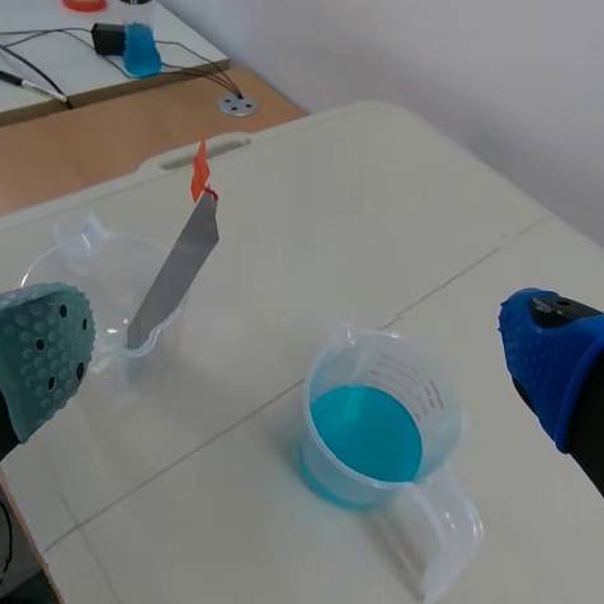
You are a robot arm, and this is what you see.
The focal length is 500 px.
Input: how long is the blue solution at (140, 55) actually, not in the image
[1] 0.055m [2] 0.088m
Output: [2]
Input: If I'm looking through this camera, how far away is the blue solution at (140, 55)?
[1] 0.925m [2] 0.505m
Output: [1]
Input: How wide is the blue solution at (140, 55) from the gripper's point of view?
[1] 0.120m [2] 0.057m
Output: [2]
